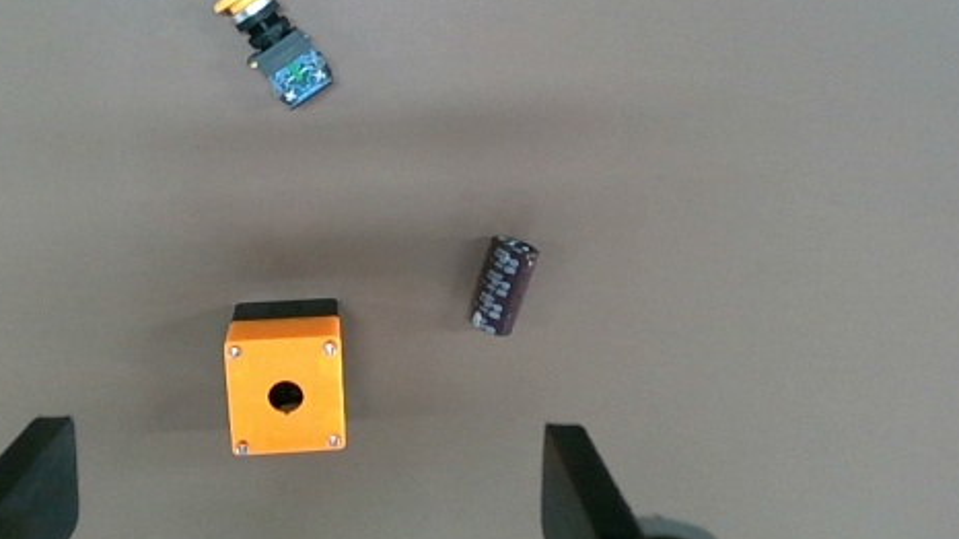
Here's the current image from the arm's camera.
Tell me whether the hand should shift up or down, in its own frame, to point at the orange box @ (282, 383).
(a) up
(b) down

b

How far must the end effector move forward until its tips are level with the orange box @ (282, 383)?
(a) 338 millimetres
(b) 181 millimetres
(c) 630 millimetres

a

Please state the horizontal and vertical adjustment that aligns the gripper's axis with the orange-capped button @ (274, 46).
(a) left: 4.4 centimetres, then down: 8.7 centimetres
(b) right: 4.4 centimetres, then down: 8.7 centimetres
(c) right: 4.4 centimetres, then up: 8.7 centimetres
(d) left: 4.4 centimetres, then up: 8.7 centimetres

d

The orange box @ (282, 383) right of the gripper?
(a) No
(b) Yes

a

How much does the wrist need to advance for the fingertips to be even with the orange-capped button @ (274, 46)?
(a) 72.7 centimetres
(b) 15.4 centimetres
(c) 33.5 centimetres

c

